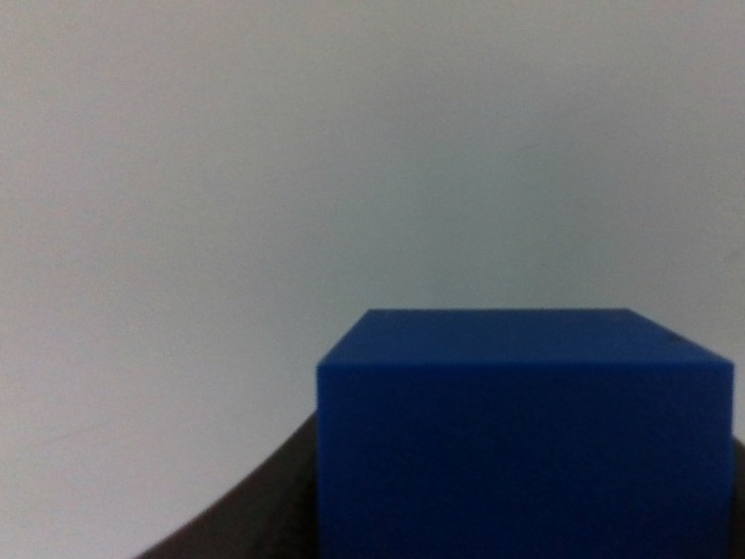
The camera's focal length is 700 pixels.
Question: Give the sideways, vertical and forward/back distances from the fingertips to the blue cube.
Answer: right 0.2 cm, then up 2.2 cm, then back 2.2 cm

